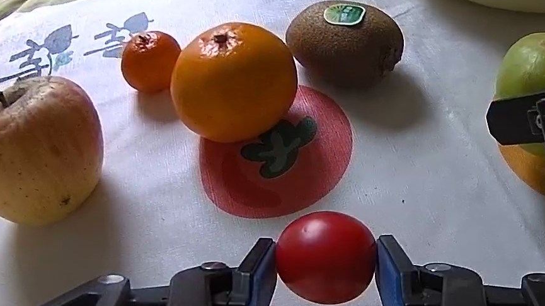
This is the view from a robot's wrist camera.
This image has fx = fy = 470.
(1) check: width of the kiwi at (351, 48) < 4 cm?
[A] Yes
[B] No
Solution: B
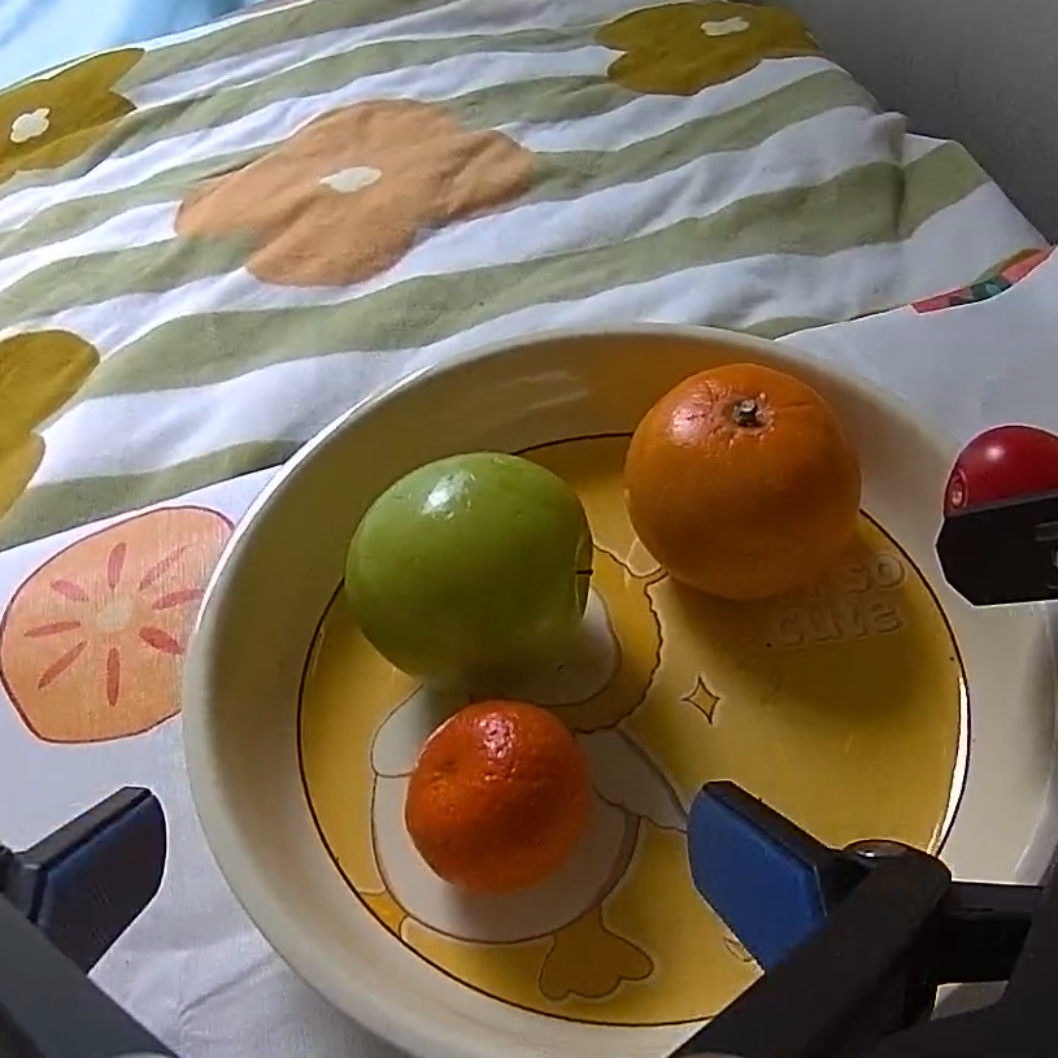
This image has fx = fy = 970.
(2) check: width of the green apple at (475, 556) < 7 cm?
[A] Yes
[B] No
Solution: A
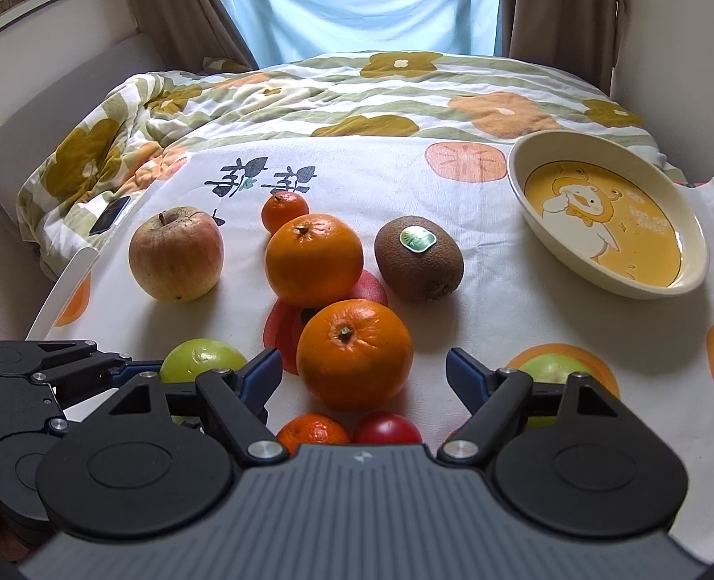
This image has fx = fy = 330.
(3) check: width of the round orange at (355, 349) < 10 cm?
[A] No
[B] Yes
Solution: B
